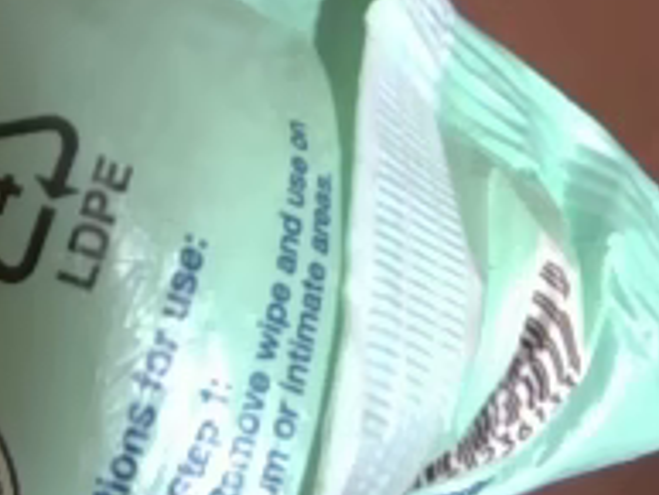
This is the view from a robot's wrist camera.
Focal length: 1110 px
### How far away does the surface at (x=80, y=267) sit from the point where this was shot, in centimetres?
6.5 centimetres.

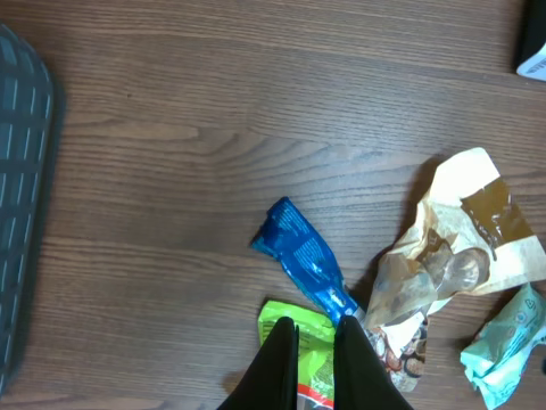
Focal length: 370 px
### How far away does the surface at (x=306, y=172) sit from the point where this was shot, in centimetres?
37.9 centimetres.

